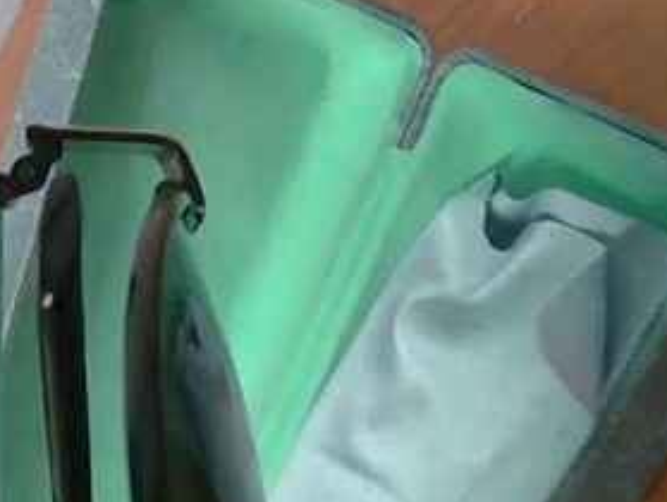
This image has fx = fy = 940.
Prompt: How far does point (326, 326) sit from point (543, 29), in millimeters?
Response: 66mm

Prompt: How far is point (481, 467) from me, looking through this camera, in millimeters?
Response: 150mm

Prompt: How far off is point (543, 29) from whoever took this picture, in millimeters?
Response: 172mm

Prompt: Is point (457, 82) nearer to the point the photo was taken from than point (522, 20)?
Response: yes

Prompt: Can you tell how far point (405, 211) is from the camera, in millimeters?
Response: 161mm

